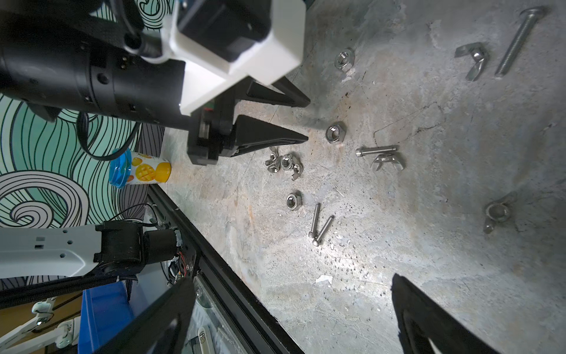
I need to move sideways to line up with the silver screw at <362, 151>, and the move is 0.072m to the right.
Relative to the camera, the silver screw at <362, 151> sits at a depth of 0.194m.
Pointing the TCP at the silver screw at <362, 151> means moving it in the image up.
